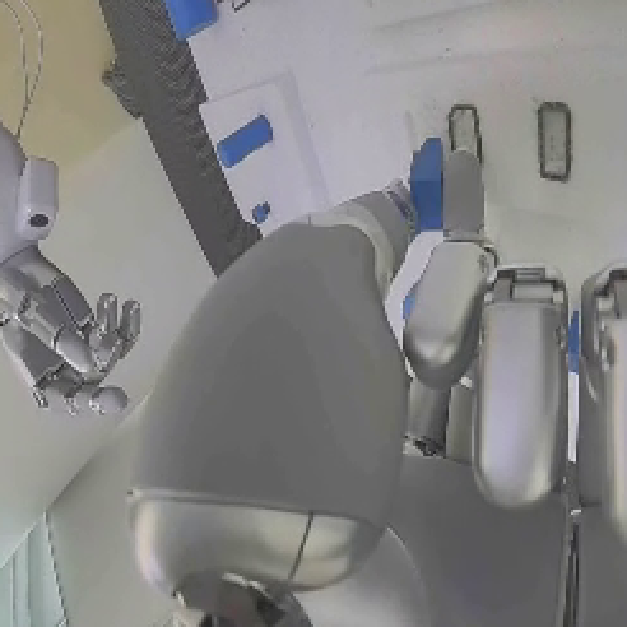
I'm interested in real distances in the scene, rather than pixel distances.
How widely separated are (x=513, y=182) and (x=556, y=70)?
4.0 centimetres

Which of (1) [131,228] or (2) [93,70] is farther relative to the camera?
(2) [93,70]

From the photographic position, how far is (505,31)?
85 millimetres

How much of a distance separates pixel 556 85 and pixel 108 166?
1521 millimetres

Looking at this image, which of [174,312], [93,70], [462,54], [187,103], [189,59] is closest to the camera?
[462,54]

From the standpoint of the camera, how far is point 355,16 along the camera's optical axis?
12.9 centimetres

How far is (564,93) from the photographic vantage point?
3.14 inches

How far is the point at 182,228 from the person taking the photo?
142.6cm

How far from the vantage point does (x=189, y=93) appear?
0.326 metres

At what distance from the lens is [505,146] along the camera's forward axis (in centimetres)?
10.7

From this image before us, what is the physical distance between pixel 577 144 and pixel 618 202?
0.077 feet

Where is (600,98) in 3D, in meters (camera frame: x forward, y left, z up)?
(0.072, -0.086, 0.052)

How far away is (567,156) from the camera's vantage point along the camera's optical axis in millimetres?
90

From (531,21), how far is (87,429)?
5.618ft

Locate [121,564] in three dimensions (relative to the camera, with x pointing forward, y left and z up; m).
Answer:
(1.089, 0.723, -0.733)

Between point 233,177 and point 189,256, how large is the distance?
1.263 metres

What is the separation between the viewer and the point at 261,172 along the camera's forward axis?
0.259m

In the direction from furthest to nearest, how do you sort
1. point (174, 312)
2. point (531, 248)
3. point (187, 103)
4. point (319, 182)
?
point (174, 312) > point (187, 103) > point (319, 182) > point (531, 248)

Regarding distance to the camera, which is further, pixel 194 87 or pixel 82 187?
pixel 82 187

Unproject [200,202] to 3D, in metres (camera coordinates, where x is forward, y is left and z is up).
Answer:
(0.500, 0.173, 0.128)

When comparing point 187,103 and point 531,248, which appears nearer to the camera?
point 531,248

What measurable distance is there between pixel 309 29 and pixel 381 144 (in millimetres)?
63

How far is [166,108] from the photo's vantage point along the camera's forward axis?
0.407 meters
